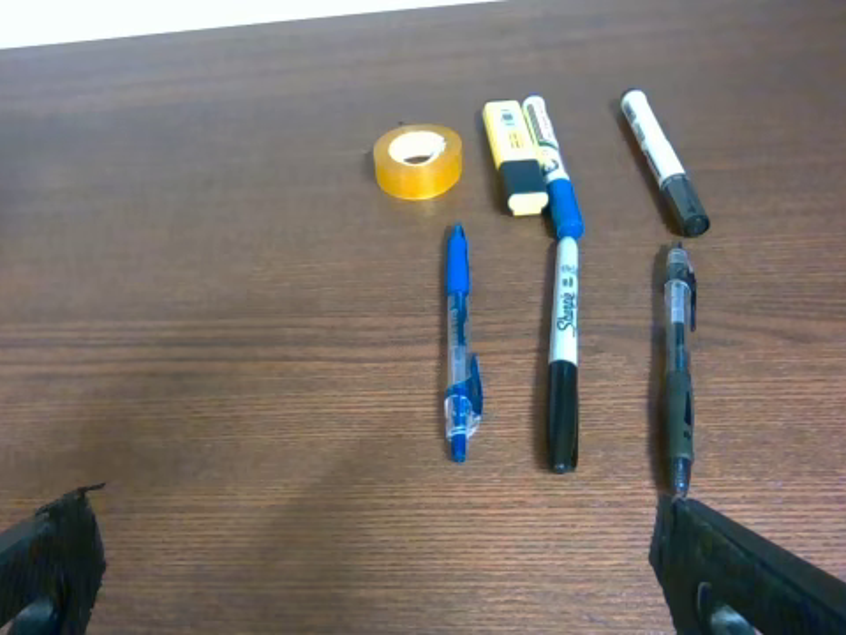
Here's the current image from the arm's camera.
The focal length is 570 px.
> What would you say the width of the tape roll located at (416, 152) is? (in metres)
0.053
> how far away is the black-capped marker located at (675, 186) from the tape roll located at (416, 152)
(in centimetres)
15.0
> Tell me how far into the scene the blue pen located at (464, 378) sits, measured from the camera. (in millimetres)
252
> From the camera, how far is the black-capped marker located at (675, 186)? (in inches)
12.5
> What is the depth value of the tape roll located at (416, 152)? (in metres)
0.355
